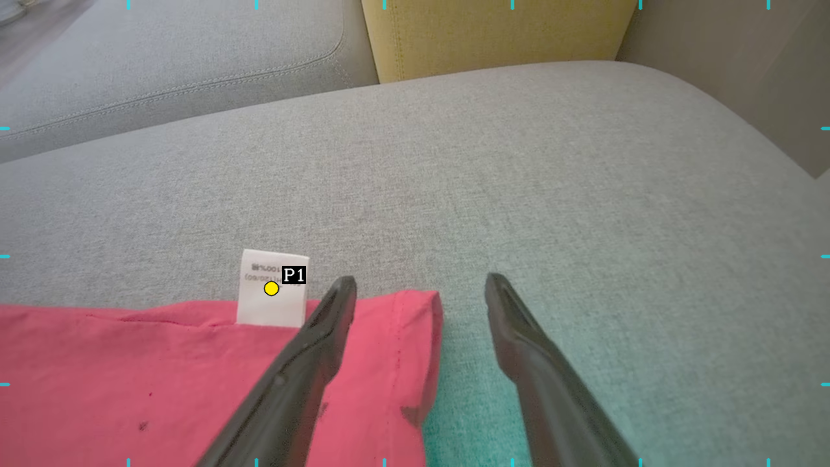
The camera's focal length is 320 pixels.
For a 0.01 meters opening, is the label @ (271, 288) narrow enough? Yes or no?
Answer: no
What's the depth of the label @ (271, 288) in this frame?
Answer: 0.126 meters
